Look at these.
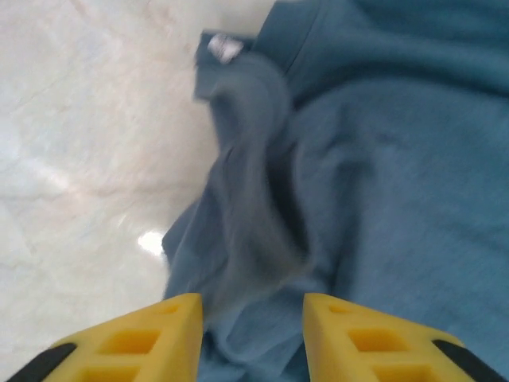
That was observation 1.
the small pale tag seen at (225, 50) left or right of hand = Left.
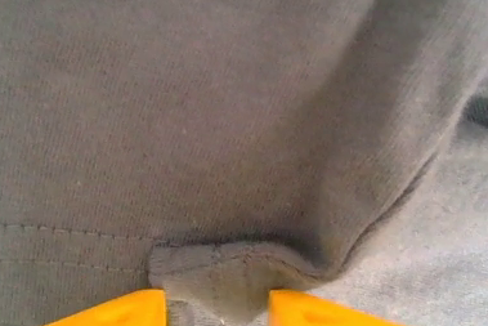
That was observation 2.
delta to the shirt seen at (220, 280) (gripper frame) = Right 0cm / up 1cm / back 0cm.
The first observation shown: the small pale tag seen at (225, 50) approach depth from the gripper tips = 10cm.
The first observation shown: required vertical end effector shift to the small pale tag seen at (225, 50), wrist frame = Up 7cm.
